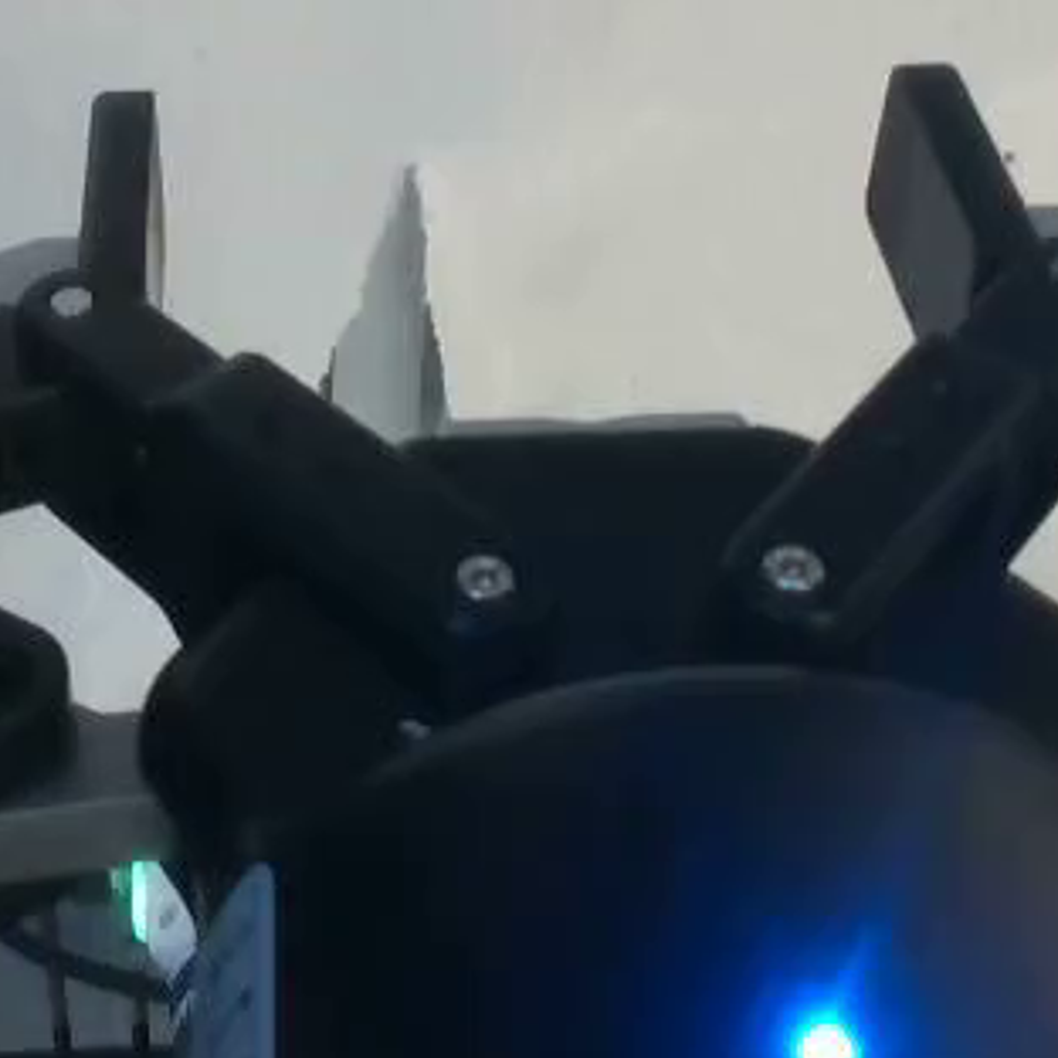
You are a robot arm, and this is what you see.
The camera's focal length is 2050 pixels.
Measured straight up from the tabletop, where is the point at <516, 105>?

It's 0 millimeters up.

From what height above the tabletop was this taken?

The camera is at 521 millimeters.

